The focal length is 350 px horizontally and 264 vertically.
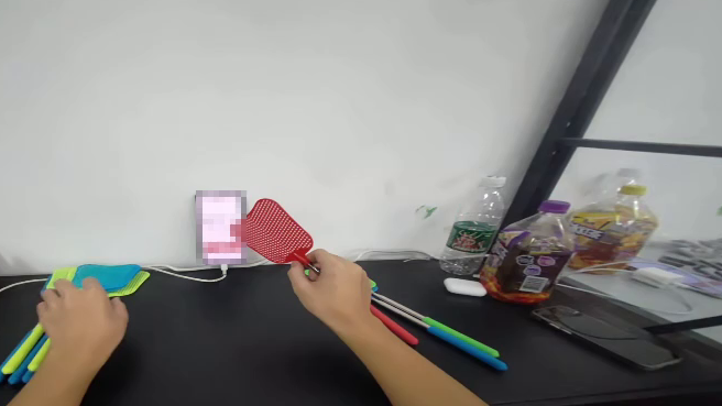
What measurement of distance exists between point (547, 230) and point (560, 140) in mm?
210

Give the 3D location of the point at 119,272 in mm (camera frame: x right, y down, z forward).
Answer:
(-399, 148, 495)

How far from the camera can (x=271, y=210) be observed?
15.91 inches

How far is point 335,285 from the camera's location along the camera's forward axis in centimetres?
38.5

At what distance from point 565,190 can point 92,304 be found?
2.871 feet

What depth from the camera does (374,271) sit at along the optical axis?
0.736m

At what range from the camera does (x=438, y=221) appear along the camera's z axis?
2.564ft

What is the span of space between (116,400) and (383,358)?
0.328 m

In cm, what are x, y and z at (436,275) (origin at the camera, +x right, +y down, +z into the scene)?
(13.6, 18.3, 72.5)

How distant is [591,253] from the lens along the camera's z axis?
80.6 cm

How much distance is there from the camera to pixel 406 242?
77.8 cm

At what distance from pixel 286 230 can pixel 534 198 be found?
56.0cm

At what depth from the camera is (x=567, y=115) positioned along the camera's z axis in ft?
2.461

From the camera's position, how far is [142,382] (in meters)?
0.359

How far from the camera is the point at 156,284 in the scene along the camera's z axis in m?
0.498

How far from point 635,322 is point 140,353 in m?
0.724

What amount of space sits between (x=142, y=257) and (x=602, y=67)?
81.3cm

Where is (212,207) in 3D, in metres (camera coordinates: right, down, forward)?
(-0.244, 0.004, 0.561)
